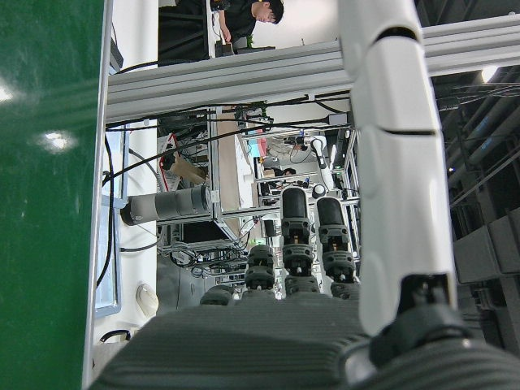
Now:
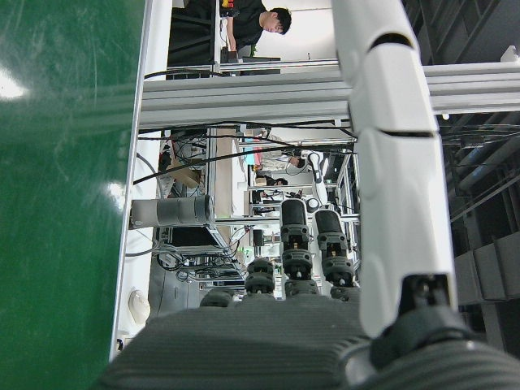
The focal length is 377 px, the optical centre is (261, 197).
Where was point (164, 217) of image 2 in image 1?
[163, 210]
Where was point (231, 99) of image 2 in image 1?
[204, 83]
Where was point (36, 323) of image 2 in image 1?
out of view
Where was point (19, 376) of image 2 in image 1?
out of view
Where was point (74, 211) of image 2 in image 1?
[33, 190]
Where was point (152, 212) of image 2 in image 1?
[151, 206]
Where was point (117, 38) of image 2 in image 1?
[72, 28]
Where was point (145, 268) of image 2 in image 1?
[152, 262]
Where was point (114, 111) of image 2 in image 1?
[74, 98]
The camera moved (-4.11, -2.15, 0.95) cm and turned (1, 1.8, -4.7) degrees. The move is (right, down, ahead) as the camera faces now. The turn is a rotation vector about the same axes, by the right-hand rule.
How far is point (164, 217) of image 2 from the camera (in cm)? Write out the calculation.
Same point in image 1: (163, 210)
Lens distortion: small
Corrected for the turn = (163, 210) rotated by (-1, -1.8, 4.7) degrees = (149, 208)
Disparity in x = 149 - 164 = -15 px
Pixels from centre = 149 - 261 = -112 px
Depth = (focal length · move right - pixels from centre · move ahead) / disparity = (377 · (-4.11) - (-112) · 0.95) / (-15) = (-1549.47 - (-106.4)) / (-15) = -1443.07 / (-15) = 96.2 cm
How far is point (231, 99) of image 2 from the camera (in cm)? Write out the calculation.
Same point in image 1: (204, 83)
Lens distortion: small
Corrected for the turn = (204, 83) rotated by (-1, -1.8, 4.7) degrees = (201, 85)
Disparity in x = 201 - 231 = -30 px
Pixels from centre = 201 - 261 = -60 px
Depth = (focal length · move right - pixels from centre · move ahead) / disparity = (377 · (-4.11) - (-60) · 0.95) / (-30) = (-1549.47 - (-57)) / (-30) = -1492.47 / (-30) = 49.7 cm
